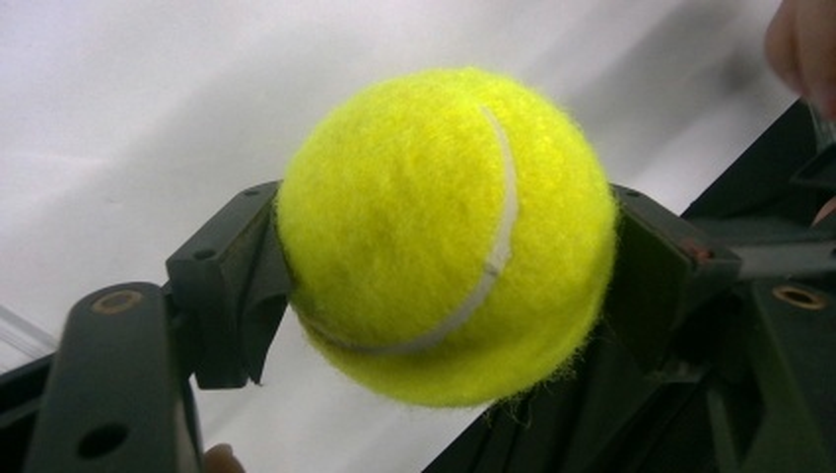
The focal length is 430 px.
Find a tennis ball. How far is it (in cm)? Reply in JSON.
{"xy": [444, 203], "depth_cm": 7.6}
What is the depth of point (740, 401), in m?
0.068
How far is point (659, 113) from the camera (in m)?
0.241
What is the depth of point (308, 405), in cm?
15.7
